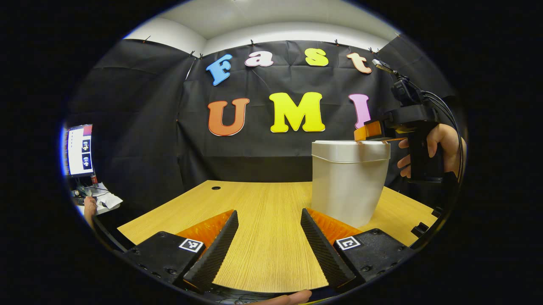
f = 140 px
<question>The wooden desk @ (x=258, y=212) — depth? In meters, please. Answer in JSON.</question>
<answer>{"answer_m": 0.432}</answer>
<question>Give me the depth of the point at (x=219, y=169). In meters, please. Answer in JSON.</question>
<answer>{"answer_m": 0.809}</answer>
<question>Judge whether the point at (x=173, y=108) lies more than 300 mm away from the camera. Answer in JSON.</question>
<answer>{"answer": true}</answer>
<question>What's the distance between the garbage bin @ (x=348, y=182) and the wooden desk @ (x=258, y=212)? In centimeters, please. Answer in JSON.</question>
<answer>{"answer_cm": 31.8}</answer>
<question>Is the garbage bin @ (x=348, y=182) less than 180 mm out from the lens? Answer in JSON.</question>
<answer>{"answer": false}</answer>
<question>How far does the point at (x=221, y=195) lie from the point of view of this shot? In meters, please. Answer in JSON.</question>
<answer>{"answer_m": 0.552}</answer>
